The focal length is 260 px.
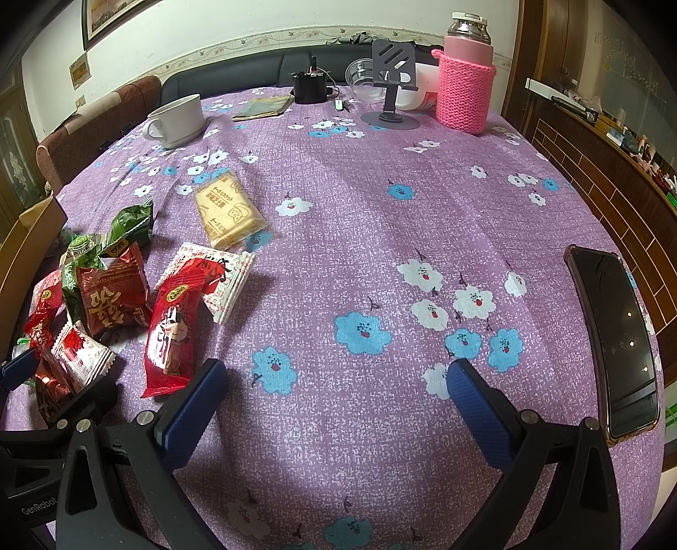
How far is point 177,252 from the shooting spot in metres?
0.155

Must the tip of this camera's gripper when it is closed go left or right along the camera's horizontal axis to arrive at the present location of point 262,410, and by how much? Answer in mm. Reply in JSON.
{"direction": "left", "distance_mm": 34}

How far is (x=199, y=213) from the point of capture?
7.27 inches

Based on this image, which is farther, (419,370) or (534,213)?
(534,213)

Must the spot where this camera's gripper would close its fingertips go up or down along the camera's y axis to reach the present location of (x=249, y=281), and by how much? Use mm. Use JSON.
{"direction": "up", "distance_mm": 39}

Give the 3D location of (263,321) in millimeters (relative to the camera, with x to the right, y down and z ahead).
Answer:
(-37, 18, 127)

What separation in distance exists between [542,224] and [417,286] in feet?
0.485

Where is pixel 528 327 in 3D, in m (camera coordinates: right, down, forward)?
(0.111, 0.025, 0.120)

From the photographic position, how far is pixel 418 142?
0.833 feet

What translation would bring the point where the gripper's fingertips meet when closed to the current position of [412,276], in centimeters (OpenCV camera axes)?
(4.1, -4.1, 1.2)

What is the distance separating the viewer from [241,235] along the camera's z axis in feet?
0.526

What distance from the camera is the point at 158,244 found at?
163 millimetres

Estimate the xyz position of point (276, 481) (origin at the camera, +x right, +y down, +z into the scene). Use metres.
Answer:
(-0.025, 0.080, 0.082)

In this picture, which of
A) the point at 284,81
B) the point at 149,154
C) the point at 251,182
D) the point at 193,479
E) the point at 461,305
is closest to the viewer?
the point at 193,479

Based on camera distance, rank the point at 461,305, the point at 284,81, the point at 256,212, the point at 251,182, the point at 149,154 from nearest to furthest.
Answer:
the point at 461,305 < the point at 256,212 < the point at 251,182 < the point at 149,154 < the point at 284,81

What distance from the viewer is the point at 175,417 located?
0.062 m

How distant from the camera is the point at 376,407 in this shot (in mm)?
102

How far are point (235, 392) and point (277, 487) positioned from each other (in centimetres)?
4.7

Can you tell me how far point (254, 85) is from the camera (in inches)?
40.29

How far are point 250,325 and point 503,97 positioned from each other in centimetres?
185.0

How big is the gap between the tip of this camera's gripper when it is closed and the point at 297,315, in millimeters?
30

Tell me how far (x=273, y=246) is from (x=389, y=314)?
0.269 feet

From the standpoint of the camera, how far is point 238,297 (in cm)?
13.6

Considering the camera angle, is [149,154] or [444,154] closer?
[444,154]

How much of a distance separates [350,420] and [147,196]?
27.7cm

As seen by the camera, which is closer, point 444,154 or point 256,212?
point 256,212

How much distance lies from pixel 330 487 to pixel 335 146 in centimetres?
27.5
